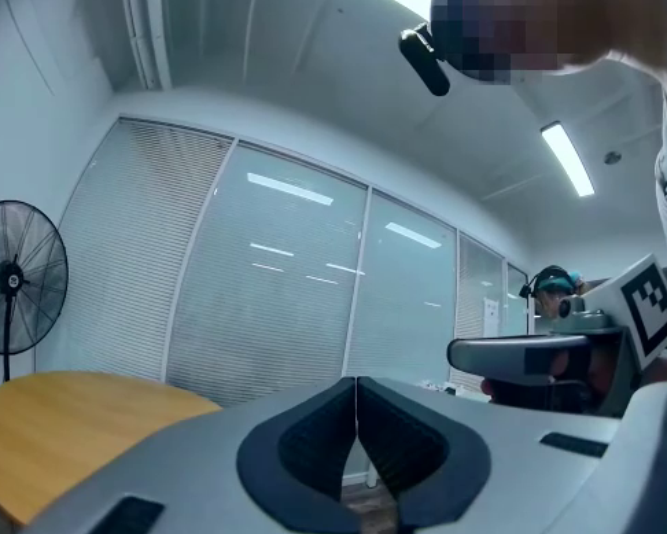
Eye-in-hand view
point <314, 302> range from camera - 131 centimetres
distant one of point <327, 339>, point <522, 301> - Point <522, 301>
point <441, 202> z-depth - 199 centimetres
more distant of point <454, 154> / point <435, 302> - Point <454, 154>
